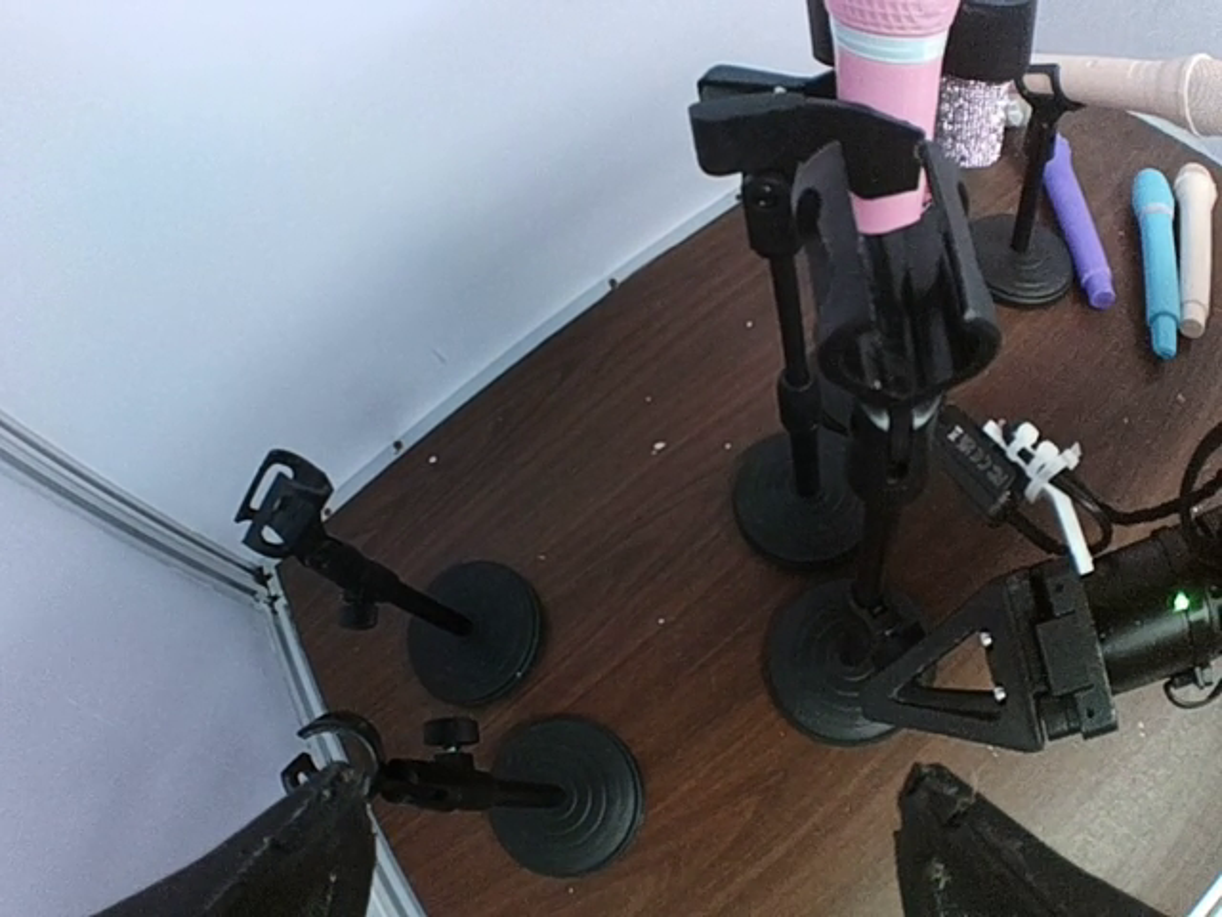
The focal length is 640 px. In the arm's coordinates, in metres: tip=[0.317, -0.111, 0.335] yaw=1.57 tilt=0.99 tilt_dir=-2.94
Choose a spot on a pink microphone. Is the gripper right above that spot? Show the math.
Pink microphone: at (888, 39)
Going straight down, the gripper lands at: (782, 814)
Offset right in the image ≈ 0.081 m
Offset up in the image ≈ 0.177 m
Image right, in the arm's axes = (cos(yaw), sin(yaw)) = (cos(1.57), sin(1.57)) = (0.001, 1.000)
Image up, in the arm's axes = (-sin(yaw), cos(yaw)) = (-1.000, 0.001)
Move = offset right × image right + offset up × image up = 0.081 × (0.001, 1.000) + 0.177 × (-1.000, 0.001) = (-0.177, 0.081) m
Target = tip + move = (0.317, -0.111) + (-0.177, 0.081) = (0.140, -0.030) m
Distance to move = √((-0.177)² + 0.081²) = 0.195 m
Lined up (within 0.02 m)? 0.195 ≥ 0.02, so no
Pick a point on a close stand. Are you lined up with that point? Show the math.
Close stand: at (478, 619)
Going straight down, the gripper lands at: (782, 814)
Offset right in the image ≈ -0.212 m
Offset up in the image ≈ 0.142 m
Image right, in the arm's axes = (cos(yaw), sin(yaw)) = (cos(1.57), sin(1.57)) = (0.001, 1.000)
Image up, in the arm's axes = (-sin(yaw), cos(yaw)) = (-1.000, 0.001)
Move = offset right × image right + offset up × image up = -0.212 × (0.001, 1.000) + 0.142 × (-1.000, 0.001) = (-0.142, -0.212) m
Target = tip + move = (0.317, -0.111) + (-0.142, -0.212) = (0.175, -0.323) m
Distance to move = √((-0.142)² + (-0.212)²) = 0.255 m
Lined up (within 0.02 m)? 0.255 ≥ 0.02, so no
